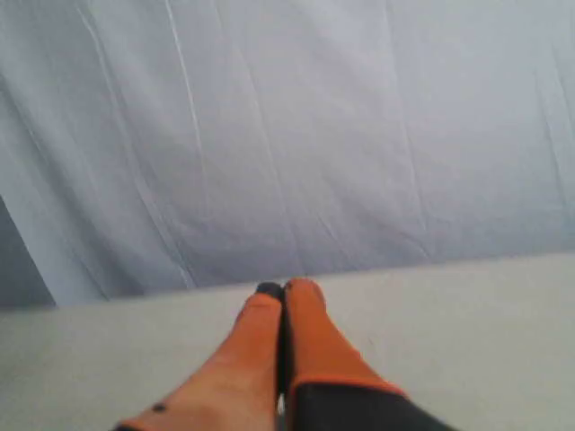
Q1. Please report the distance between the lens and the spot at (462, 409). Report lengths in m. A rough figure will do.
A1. 0.40 meters.

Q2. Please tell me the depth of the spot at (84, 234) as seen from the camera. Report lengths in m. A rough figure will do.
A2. 0.96 meters.

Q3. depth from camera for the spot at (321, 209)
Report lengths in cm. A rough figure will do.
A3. 83 centimeters.

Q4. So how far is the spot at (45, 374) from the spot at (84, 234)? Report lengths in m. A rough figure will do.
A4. 0.39 meters.

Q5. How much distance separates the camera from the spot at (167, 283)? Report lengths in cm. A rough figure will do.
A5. 96 centimeters.

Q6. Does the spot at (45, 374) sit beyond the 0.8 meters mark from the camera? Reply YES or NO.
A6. NO.

